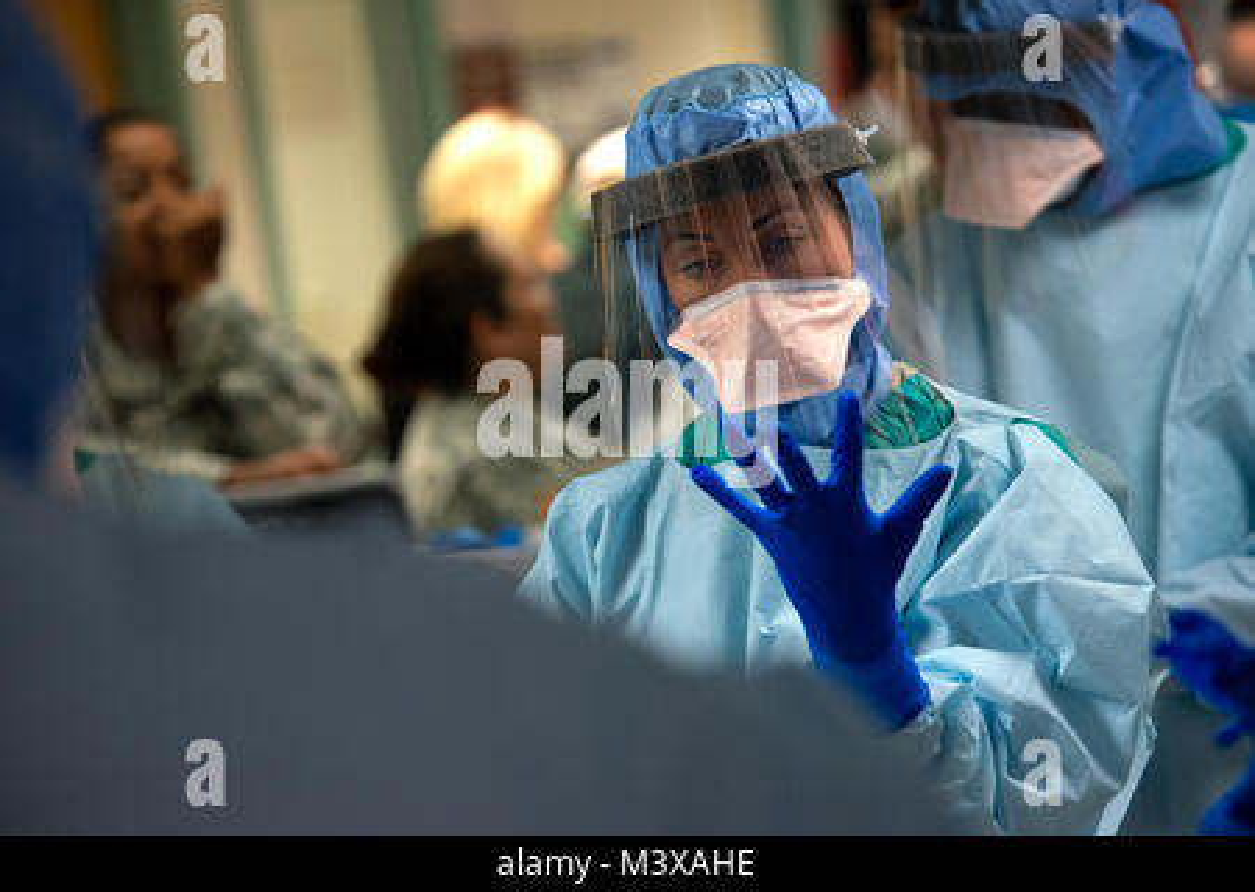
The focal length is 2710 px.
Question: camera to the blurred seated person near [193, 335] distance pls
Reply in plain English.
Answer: The z-distance from the camera to the blurred seated person near [193, 335] is 14ft.

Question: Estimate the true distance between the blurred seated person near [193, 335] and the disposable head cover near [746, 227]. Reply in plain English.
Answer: The distance from the blurred seated person near [193, 335] to the disposable head cover near [746, 227] is 7ft.

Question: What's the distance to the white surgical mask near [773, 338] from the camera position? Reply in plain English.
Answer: From the viewpoint of this photo, the white surgical mask near [773, 338] is 7ft away.

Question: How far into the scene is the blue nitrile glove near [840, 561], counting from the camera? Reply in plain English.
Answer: Measured from the camera, the blue nitrile glove near [840, 561] is 7ft away.

